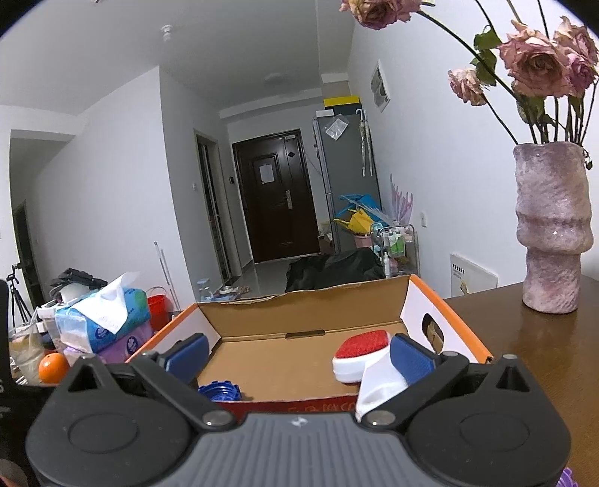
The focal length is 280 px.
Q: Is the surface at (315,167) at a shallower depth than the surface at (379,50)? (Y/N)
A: N
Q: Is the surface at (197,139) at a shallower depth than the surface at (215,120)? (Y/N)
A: Y
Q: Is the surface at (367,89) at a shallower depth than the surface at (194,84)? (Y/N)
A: Y
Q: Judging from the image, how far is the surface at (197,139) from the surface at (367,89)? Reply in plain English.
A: The actual distance between the surface at (197,139) and the surface at (367,89) is close to 2.21 metres.
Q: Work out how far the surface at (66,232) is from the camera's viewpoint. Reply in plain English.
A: Measured from the camera, the surface at (66,232) is 2.54 metres away.
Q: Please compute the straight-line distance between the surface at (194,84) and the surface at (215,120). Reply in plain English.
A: The straight-line distance between the surface at (194,84) and the surface at (215,120) is 1.01 metres.
